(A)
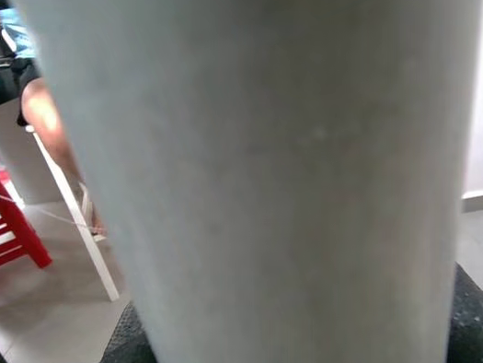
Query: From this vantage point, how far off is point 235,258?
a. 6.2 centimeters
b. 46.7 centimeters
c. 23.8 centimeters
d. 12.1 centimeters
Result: a
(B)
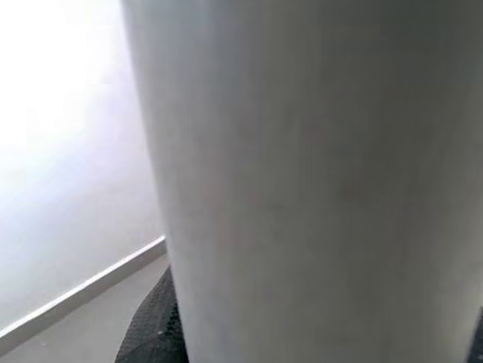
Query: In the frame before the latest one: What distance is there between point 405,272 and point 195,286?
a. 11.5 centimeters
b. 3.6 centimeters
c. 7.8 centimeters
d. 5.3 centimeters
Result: b
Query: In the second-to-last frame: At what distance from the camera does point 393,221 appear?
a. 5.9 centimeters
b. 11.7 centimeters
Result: a
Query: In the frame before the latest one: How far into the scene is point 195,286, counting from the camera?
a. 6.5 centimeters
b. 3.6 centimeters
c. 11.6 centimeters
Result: a
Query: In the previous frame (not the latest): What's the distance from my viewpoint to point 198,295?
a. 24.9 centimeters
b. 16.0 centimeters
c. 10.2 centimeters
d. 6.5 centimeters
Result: d
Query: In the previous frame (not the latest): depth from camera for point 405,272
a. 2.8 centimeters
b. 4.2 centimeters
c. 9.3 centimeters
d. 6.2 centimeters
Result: d
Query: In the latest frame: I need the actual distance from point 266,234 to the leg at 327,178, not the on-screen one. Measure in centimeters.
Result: 1.4 centimeters.
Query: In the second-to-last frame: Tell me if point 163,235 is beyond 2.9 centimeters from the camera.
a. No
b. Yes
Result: b
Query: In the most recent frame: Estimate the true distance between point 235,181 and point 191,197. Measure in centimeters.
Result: 0.8 centimeters.
